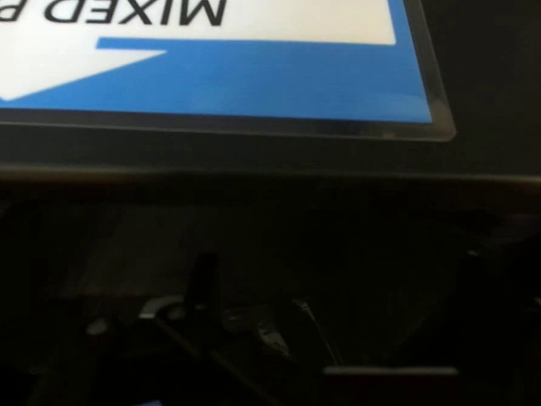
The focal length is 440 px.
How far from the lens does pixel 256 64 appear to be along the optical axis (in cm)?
15.9

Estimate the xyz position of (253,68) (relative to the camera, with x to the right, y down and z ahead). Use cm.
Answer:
(-0.6, -4.8, 15.8)

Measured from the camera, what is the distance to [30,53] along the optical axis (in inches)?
6.29

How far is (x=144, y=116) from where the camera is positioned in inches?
5.70

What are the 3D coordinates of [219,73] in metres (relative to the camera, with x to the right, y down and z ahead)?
(-0.018, -0.046, 0.157)

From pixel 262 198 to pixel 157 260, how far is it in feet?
1.261

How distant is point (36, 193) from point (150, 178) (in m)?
0.039

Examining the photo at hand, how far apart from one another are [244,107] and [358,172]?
43 millimetres

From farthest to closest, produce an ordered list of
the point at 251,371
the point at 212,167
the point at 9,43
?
the point at 9,43
the point at 212,167
the point at 251,371

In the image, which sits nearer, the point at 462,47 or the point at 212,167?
the point at 212,167

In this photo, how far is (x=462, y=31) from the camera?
17.3 cm

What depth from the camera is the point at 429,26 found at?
0.173 m

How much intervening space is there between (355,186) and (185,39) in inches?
3.35

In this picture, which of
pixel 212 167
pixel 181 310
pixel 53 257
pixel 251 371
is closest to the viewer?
pixel 251 371

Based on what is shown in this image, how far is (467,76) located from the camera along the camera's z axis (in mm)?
159

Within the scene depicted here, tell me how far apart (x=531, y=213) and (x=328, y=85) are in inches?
3.06

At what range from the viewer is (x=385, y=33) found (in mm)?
170

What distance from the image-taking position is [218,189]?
13.9 centimetres

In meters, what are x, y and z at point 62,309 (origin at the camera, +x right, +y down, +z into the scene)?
(-0.224, 0.115, 0.470)

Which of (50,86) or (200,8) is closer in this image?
(50,86)

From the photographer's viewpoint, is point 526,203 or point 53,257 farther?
point 53,257

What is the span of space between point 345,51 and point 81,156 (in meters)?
0.099

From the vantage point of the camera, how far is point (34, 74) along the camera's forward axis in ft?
0.505
